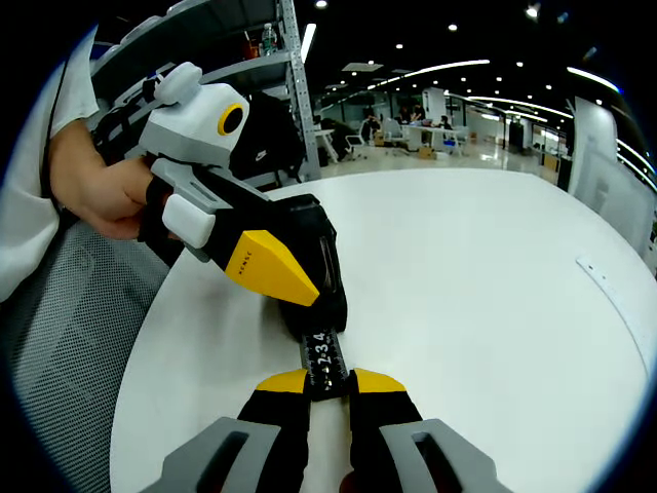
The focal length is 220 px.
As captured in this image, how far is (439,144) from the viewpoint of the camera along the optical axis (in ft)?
12.40

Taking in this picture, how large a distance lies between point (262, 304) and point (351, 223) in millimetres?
174

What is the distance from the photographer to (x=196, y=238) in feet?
0.33

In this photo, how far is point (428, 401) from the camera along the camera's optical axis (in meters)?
0.10

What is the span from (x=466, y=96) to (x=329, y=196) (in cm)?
597.8

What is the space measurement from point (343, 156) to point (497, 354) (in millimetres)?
4492

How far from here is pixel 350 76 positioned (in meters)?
4.04

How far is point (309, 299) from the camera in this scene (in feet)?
0.40

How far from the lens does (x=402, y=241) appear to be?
25.1 cm

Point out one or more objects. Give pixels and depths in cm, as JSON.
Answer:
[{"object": "blade", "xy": [323, 357], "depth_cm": 12.9}]

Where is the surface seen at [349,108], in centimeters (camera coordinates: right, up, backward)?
(46.6, 382.0, -449.8)

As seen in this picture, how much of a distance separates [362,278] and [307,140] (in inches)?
34.55

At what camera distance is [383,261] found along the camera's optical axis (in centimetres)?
22.6

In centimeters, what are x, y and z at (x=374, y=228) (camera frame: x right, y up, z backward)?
(5.8, 4.3, -28.6)

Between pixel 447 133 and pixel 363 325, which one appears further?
pixel 447 133

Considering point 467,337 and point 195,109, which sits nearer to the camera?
point 195,109

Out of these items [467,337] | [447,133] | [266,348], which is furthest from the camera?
[447,133]

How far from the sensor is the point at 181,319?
0.19 m
